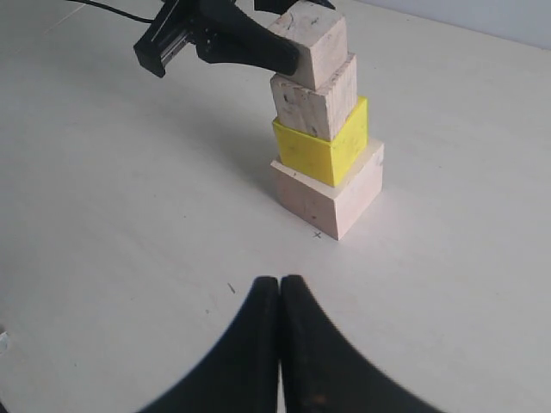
How much deeper does pixel (125, 46) sit in the image than pixel (500, 40) (centimetres)? Roughly is fine. Digits only. 13
I'd like the distance from the camera to pixel (152, 51). Report lengths in centimetres. Roughly is fine. Digits only. 31
Tell me the distance between pixel (89, 21) and pixel (522, 136). Report lengths in centimetres. Roughly is fine. Digits only. 74
the camera and pixel (89, 21) less than 100 cm apart? Yes
Distance from camera to pixel (458, 329): does it exceed 16 cm? Yes
